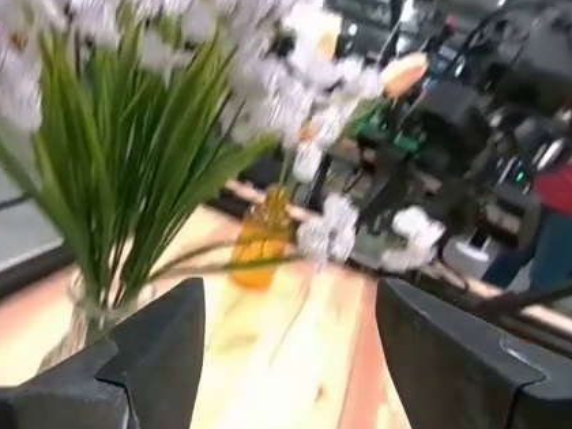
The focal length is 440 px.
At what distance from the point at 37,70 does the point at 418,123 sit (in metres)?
0.347

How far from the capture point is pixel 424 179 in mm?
419

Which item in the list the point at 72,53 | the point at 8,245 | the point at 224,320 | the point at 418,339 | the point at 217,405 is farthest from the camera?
the point at 8,245

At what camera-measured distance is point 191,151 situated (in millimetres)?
223

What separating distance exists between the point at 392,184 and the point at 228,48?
261 millimetres

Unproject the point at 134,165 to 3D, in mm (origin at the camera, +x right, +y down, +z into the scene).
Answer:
(-76, -25, 216)

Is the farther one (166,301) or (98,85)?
(98,85)

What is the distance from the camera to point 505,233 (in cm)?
37.1

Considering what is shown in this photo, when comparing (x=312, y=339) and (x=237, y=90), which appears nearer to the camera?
(x=237, y=90)

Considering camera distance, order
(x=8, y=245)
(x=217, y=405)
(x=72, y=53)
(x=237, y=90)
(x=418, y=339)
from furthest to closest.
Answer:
1. (x=8, y=245)
2. (x=217, y=405)
3. (x=237, y=90)
4. (x=72, y=53)
5. (x=418, y=339)

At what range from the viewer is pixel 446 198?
38.5 cm

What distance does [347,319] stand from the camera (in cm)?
58.0

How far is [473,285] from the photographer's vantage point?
2.606 ft

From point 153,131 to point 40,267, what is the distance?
0.998 feet

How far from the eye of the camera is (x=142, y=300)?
0.818 feet

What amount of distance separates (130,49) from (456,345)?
0.179m

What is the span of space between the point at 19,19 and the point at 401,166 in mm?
346

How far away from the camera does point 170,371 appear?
7.5 centimetres

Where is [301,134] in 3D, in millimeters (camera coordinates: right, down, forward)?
(6, -35, 196)

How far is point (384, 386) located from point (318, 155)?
36.0 centimetres

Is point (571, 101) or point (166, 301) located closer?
point (166, 301)

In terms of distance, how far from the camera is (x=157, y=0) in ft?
0.471

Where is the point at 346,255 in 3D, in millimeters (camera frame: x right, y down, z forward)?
(30, 21, 224)
